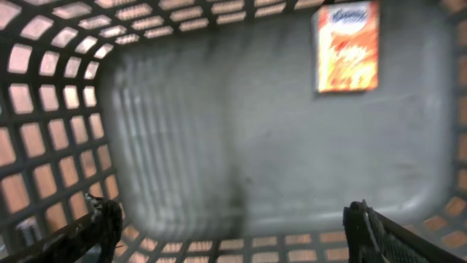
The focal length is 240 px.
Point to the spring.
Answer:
No spring in view.
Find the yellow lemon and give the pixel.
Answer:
No yellow lemon in view.
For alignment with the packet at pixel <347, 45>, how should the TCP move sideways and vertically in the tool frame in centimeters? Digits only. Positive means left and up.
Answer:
[-10.2, +4.9]
